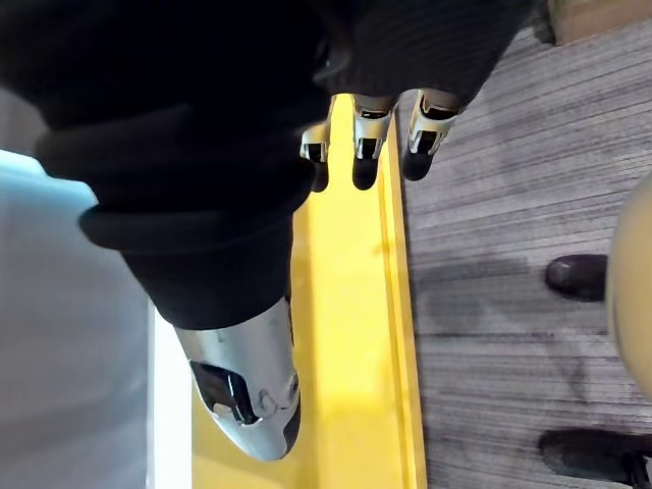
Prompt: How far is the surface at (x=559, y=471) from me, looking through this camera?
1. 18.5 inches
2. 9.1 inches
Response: 1.

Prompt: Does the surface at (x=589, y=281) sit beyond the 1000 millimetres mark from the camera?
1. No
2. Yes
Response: 1.

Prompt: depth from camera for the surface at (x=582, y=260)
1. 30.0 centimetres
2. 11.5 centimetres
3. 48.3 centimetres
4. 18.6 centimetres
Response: 3.

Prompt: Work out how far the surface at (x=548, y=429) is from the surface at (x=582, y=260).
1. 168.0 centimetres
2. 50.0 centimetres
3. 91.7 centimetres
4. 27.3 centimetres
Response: 4.

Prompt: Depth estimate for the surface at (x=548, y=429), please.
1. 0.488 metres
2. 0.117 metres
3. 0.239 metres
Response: 1.

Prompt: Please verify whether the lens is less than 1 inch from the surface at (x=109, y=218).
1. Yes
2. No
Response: 2.

